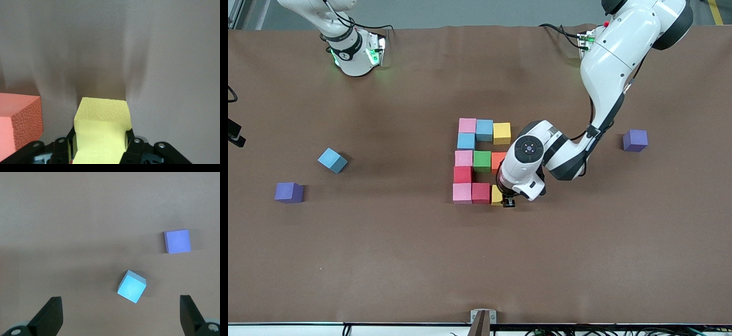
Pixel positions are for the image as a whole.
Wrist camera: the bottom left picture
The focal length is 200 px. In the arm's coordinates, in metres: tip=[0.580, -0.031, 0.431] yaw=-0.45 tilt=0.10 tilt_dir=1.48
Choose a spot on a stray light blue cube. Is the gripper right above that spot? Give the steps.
Stray light blue cube: pixel (132, 286)
Going straight down, the gripper lands at: (134, 243)
Error right in the picture ~ -0.007 m
Error up in the picture ~ -0.114 m
Picture right, in the arm's axes = (cos(yaw), sin(yaw)) = (cos(-0.45), sin(-0.45)) = (0.900, -0.435)
Picture up, in the arm's axes = (-sin(yaw), cos(yaw)) = (0.435, 0.900)
Move = error right * picture right + error up * picture up = -0.007 * (0.900, -0.435) + (-0.114) * (0.435, 0.900) = (-0.056, -0.100) m
Target = tip + move = (0.580, -0.031) + (-0.056, -0.100) = (0.524, -0.131) m
Distance to move = sqrt((-0.056)**2 + (-0.100)**2) = 0.115 m
Lined up (within 0.02 m)? 0.115 >= 0.02, so no
